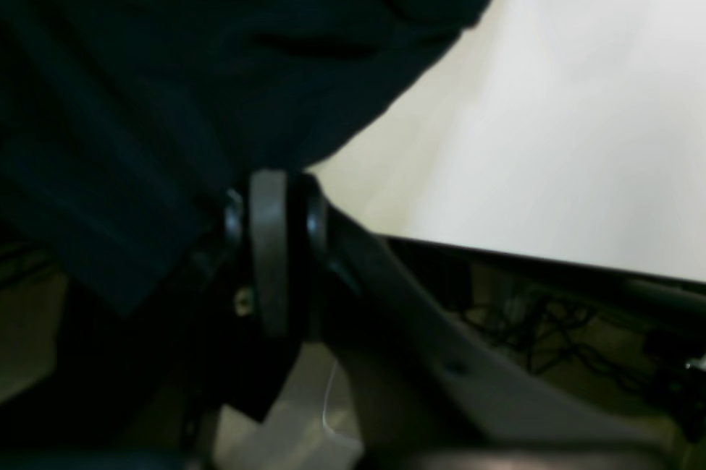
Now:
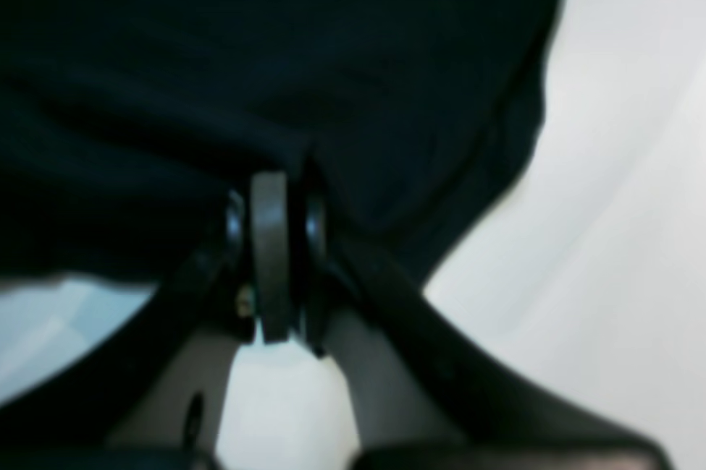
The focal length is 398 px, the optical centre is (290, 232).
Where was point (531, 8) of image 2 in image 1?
out of view
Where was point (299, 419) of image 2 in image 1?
[407, 169]
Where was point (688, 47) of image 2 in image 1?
out of view
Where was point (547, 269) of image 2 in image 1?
out of view
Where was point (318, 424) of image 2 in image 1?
[427, 176]
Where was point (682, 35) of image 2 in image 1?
out of view
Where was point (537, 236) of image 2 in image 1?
out of view
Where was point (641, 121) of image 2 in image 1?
out of view
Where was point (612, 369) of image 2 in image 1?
out of view
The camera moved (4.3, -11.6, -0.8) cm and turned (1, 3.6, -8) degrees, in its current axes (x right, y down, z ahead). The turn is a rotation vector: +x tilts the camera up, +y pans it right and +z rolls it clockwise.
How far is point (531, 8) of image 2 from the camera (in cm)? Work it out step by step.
Same point in image 1: out of view, so can't triangulate
Depth by eye ≈ 19.5 cm
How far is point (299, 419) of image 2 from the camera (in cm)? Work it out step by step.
Same point in image 1: (407, 169)
Lens distortion: small
Corrected for the turn = (407, 169) rotated by (-1, -3.6, 8) degrees = (387, 192)
Shift in y = 192 − 419 = -227 px
Pixels from centre = 192 − 232 = -40 px
Depth = (focal length × move down − pixels from centre × move ahead) / shift = (398 × (-11.6) − (-40) × (-0.8)) / (-227) = (-4616.8 − 32) / (-227) = -4648.8 / (-227) = 20.5 cm
